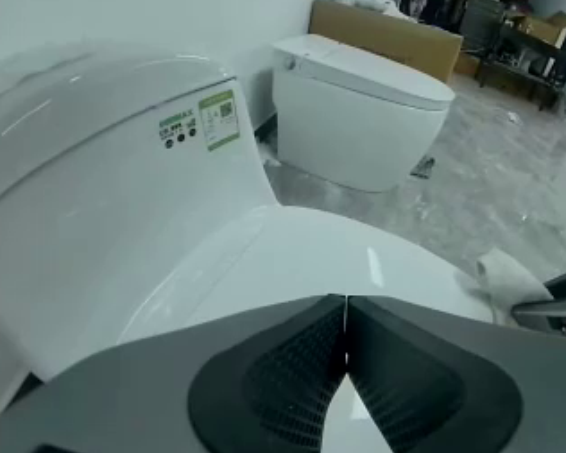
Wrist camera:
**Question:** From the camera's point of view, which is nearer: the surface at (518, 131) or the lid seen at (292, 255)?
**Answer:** Closer: the lid seen at (292, 255)

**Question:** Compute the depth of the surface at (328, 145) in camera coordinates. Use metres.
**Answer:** Close to 1.008m.

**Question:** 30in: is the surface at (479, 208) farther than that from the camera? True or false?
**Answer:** true

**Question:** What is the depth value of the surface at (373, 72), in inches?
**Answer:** Looks like 31.3in.

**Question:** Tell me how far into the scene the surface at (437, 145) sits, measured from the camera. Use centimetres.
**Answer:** Depth: 141.8cm.

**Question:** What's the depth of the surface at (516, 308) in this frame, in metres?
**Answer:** Its depth is about 0.262m.

